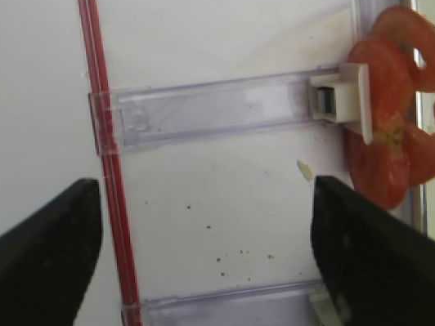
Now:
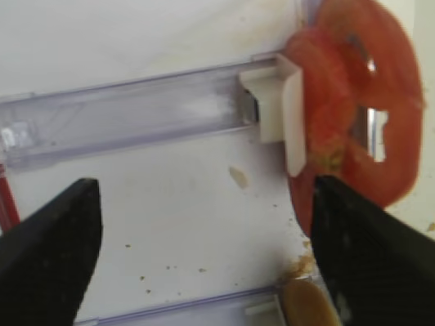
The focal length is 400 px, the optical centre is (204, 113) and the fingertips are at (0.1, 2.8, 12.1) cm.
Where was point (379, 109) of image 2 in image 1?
[430, 92]
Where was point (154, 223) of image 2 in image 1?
[232, 207]
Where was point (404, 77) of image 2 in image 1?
out of view
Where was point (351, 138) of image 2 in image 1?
[406, 119]
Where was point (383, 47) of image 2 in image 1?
[430, 44]
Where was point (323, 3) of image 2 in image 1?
[377, 23]
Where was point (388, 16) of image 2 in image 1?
[431, 24]
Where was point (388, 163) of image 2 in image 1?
out of view
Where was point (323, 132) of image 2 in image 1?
[387, 112]
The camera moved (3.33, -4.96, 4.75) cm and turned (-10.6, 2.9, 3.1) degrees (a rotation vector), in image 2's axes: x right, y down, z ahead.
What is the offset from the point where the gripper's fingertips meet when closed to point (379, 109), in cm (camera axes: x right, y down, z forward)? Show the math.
Same point in image 1: (430, 92)
Lens distortion: small
With the camera's turn undone = (430, 92) rotated by (10.6, -2.9, -3.1) degrees = (407, 6)
Shift in y = 6 - 109 = -103 px
Pixels from centre = 6 - 113 = -107 px
Depth = (focal length * move down - pixels from centre * move ahead) / shift = (400 * (-4.96) - (-107) * 4.75) / (-103) = (-1984 - (-508.25)) / (-103) = -1475.75 / (-103) = 14.3 cm
Right of the camera = (x - centre x) * depth / focal length = (379 - 204) * 14.3 / 400 = 6.3 cm
Down from the camera = (y - centre y) * depth / focal length = (109 - 113) * 14.3 / 400 = -0.1 cm
Offset = (right, down, depth) - fingertips = (6.3, -0.1, 14.3) - (0.1, 2.8, 12.1) = (6.2, -2.9, 2.2) cm
Is that point where the fingertips would close? no
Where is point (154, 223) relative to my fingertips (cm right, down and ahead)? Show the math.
Same point in image 1: (232, 207)
Lens distortion: small
With the camera's turn undone = (232, 207) rotated by (10.6, -2.9, -3.1) degrees = (214, 130)
Shift in y = 130 - 223 = -93 px
Pixels from centre = 130 - 113 = 17 px
Depth = (focal length * move down - pixels from centre * move ahead) / shift = (400 * (-4.96) - 17 * 4.75) / (-93) = (-1984 - 80.75) / (-93) = -2064.75 / (-93) = 22.2 cm
Right of the camera = (x - centre x) * depth / focal length = (154 - 204) * 22.2 / 400 = -2.8 cm
Down from the camera = (y - centre y) * depth / focal length = (223 - 113) * 22.2 / 400 = 6.1 cm
Offset = (right, down, depth) - fingertips = (-2.8, 6.1, 22.2) - (0.1, 2.8, 12.1) = (-2.9, 3.3, 10.1) cm
Is that point where the fingertips would close? no
